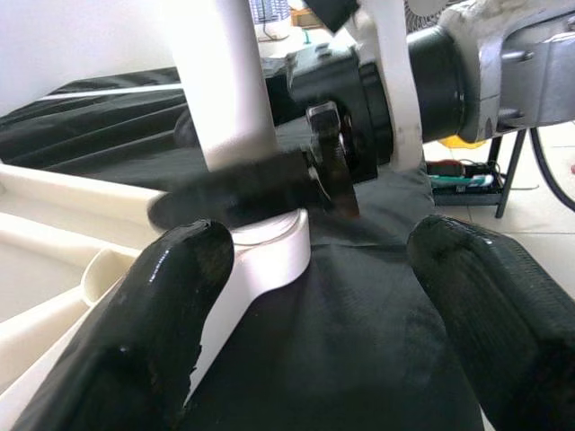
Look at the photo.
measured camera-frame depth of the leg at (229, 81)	15.1 centimeters
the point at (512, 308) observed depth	6.2 centimeters
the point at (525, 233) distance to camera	88.5 centimeters
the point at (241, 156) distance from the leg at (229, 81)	3.2 centimeters
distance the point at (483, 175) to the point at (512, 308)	98.1 centimeters
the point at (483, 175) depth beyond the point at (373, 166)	77.6 centimeters
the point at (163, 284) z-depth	6.8 centimeters
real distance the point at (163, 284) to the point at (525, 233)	101.3 centimeters
